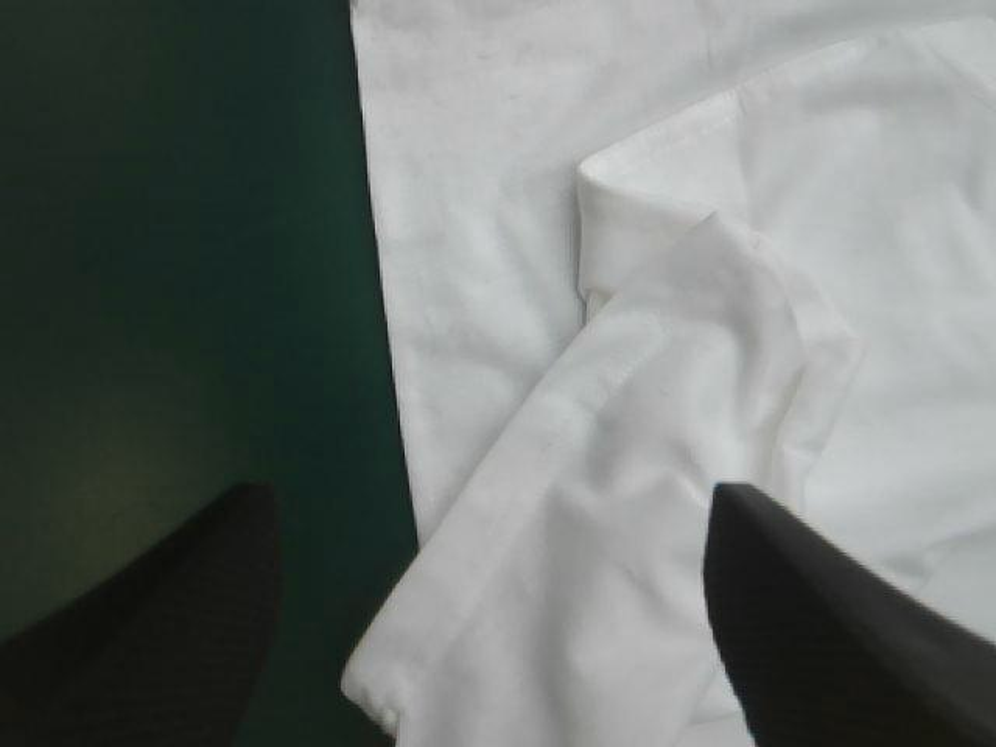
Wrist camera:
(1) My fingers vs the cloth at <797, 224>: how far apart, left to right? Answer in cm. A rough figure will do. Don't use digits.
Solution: right ten centimetres
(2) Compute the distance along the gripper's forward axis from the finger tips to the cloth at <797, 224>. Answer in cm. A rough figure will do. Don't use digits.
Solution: fifteen centimetres
